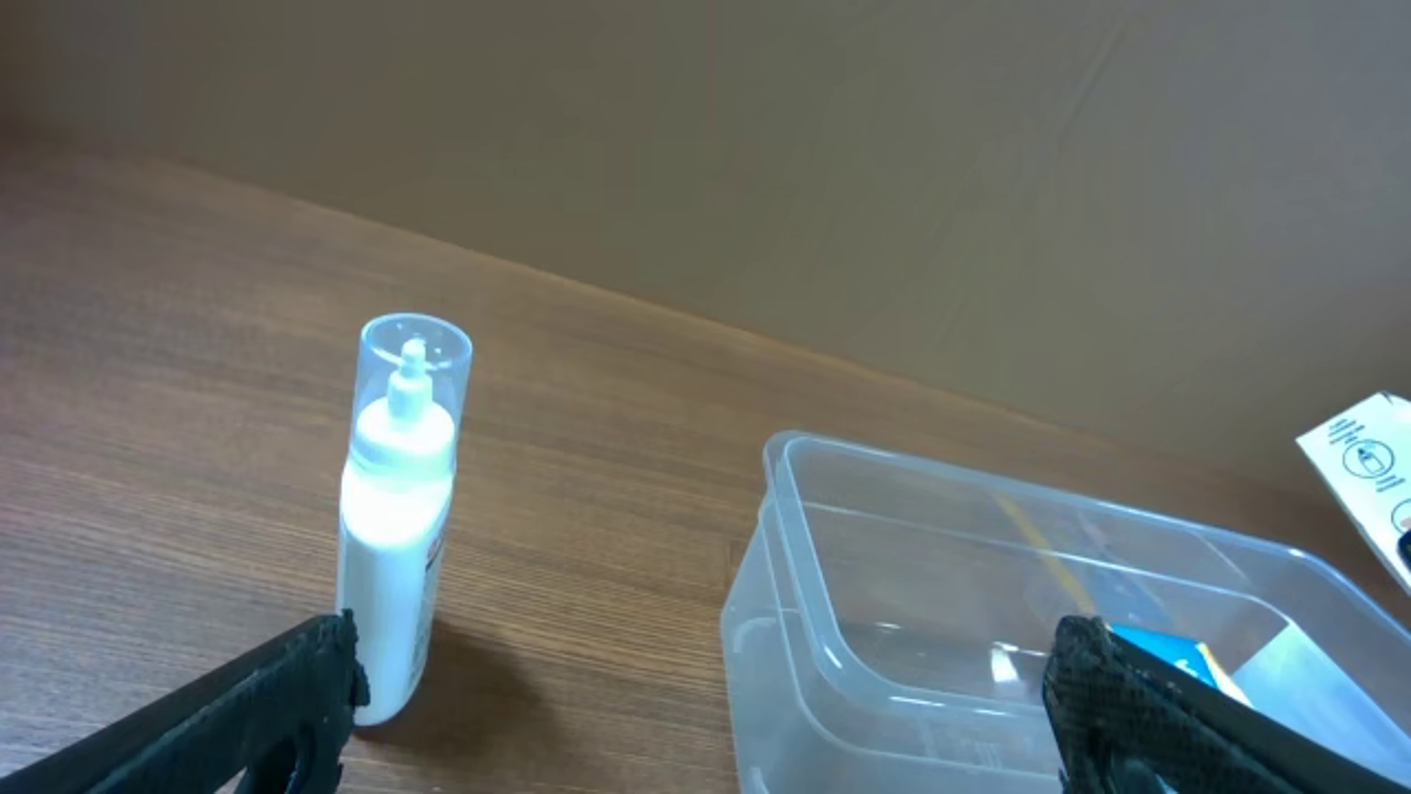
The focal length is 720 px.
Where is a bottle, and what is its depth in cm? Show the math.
Pixel: (413, 360)
Endpoints: (339, 513), (444, 527)
Size in the image = sqrt((444 - 339)**2 + (527 - 513)**2) = 106 px
True size ~ 2.8 cm
Distance = focal length * true size / size in the image = 720 * 2.8 / 106 = 19.0 cm
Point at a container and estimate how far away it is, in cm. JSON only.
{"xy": [922, 561], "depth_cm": 34.5}
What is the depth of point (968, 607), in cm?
36.3
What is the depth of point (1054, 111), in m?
0.531
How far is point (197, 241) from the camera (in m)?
0.461
